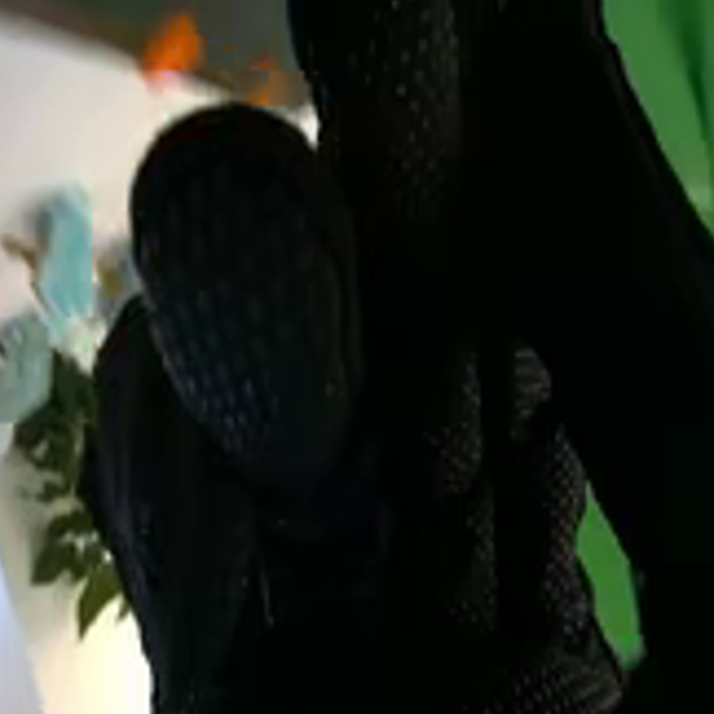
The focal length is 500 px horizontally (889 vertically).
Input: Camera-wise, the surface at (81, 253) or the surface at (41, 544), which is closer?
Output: The nearer one is the surface at (81, 253).
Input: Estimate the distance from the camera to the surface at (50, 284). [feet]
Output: 0.6 feet or so.
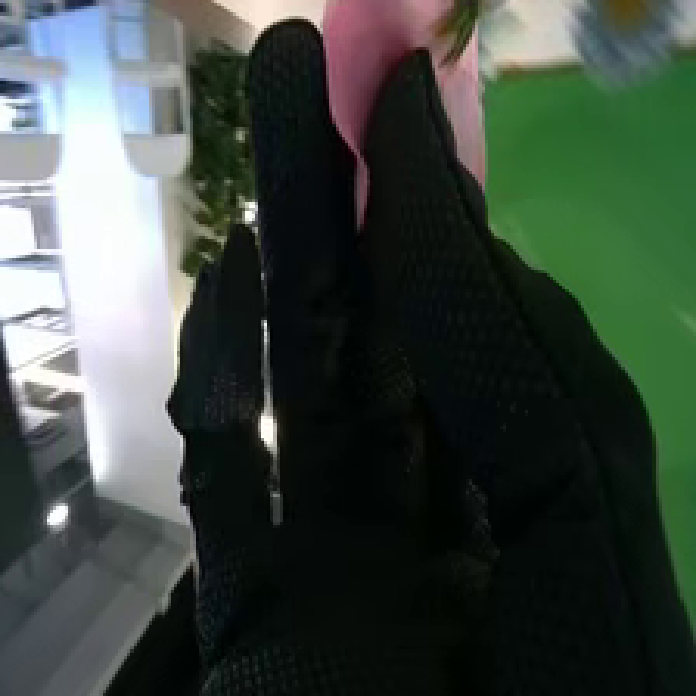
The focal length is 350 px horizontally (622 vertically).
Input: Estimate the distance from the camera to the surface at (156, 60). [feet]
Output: 8.1 feet or so.
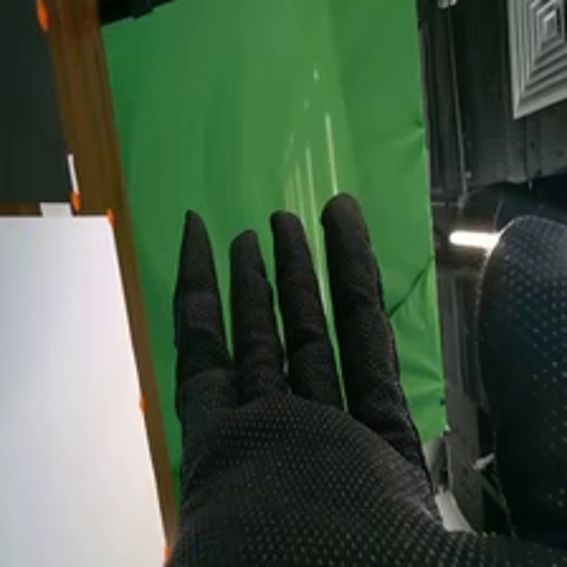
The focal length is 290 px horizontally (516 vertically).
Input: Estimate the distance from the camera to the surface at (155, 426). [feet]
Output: 1.6 feet or so.
